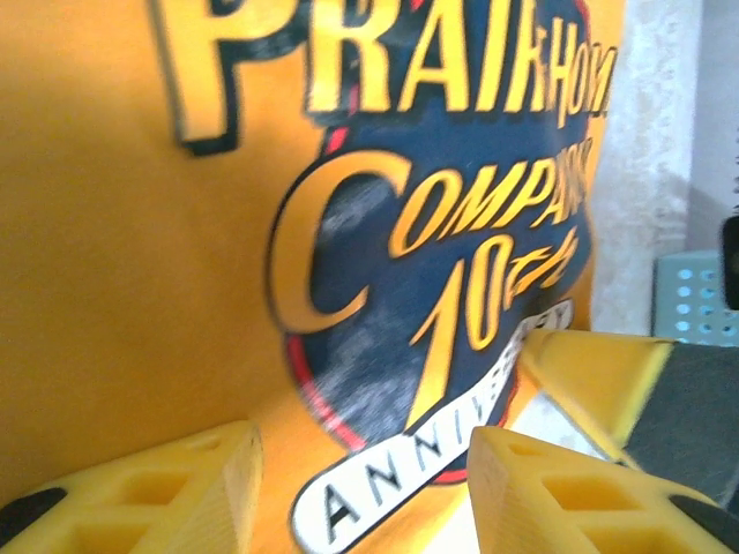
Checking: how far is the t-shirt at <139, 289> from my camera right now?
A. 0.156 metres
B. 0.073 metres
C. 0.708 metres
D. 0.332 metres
B

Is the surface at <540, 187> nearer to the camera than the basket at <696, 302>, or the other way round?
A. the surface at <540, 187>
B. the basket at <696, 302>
A

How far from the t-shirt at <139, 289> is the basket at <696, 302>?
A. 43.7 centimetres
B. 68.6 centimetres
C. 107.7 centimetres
A

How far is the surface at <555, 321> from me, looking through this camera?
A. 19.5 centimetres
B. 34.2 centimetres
A

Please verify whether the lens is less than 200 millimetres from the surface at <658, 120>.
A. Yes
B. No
B

